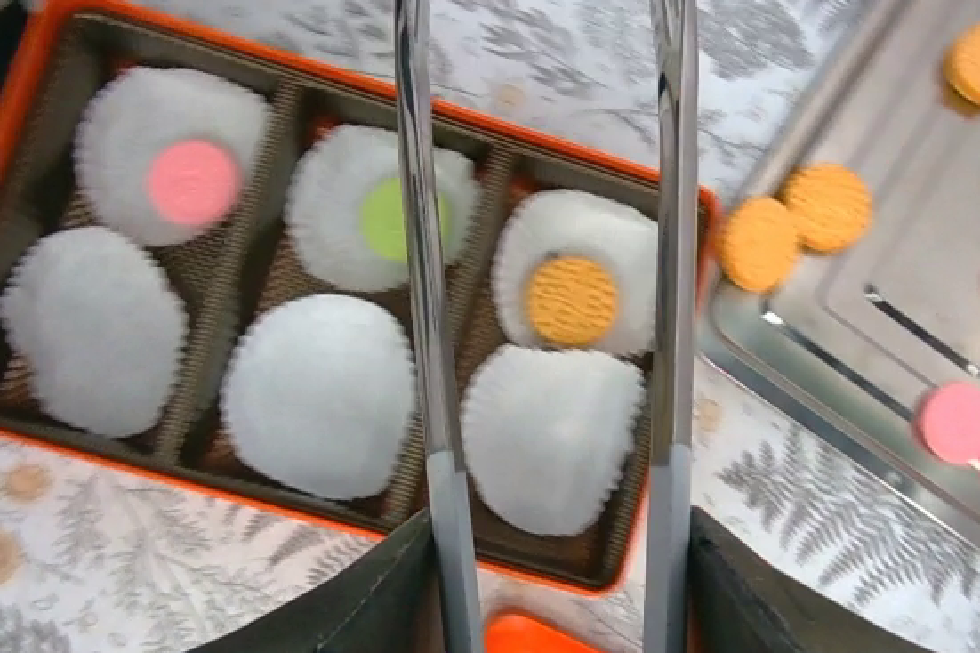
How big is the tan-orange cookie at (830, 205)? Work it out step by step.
Real size ≈ 4.9 cm
Opposite edges: (812, 165), (848, 246)
Apparent size = √((848 - 812)² + (246 - 165)²) = 89 px
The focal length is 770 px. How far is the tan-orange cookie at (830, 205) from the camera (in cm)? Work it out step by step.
Distance from the camera = focal length · real size / apparent size = 770 · 4.9 / 89 = 42.4 cm
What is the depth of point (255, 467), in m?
0.364
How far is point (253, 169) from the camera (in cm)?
35.3
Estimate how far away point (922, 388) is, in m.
0.429
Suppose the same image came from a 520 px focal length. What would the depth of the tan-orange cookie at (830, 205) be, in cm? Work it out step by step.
Distance from the camera = focal length · real size / apparent size = 520 · 4.9 / 89 = 28.6 cm
